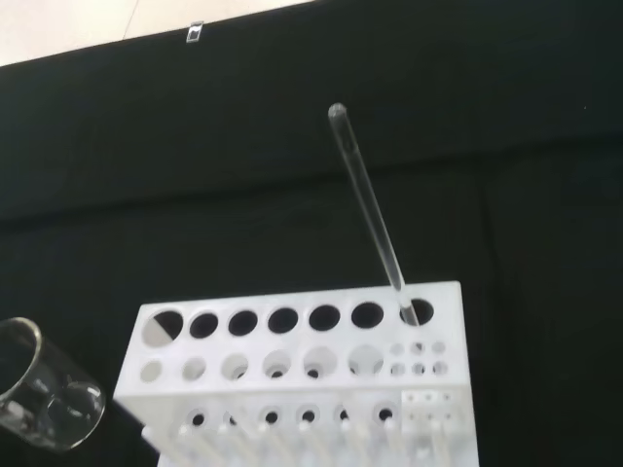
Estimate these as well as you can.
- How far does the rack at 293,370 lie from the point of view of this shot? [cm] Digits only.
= 37.1
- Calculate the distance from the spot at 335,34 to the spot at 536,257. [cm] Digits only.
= 41.3
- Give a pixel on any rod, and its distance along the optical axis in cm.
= 370,214, 31.5 centimeters
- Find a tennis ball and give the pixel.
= tennis ball not found
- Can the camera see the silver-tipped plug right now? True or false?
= false
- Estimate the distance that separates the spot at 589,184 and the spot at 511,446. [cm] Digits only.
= 24.3
